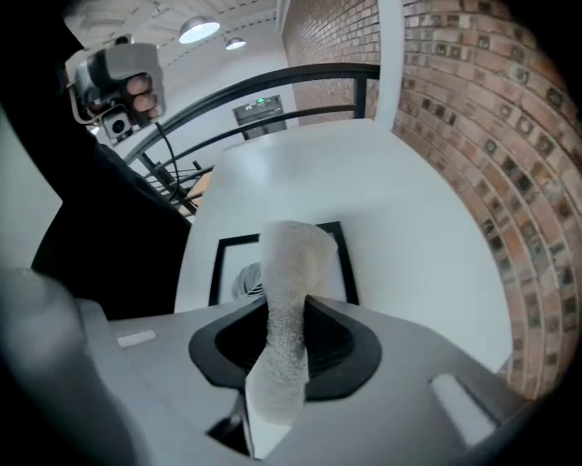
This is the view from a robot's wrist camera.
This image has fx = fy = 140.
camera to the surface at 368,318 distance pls Relative to the camera, the surface at 368,318 sits at a depth of 6.3 cm.
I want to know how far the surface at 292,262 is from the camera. From where the picture was taken, the surface at 292,262 is about 10.5 cm away.
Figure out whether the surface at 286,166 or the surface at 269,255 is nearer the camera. From the camera's viewpoint, the closer of the surface at 269,255 and the surface at 286,166 is the surface at 269,255.
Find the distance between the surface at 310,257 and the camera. Relative to the camera, the surface at 310,257 sits at a depth of 11.0 cm.
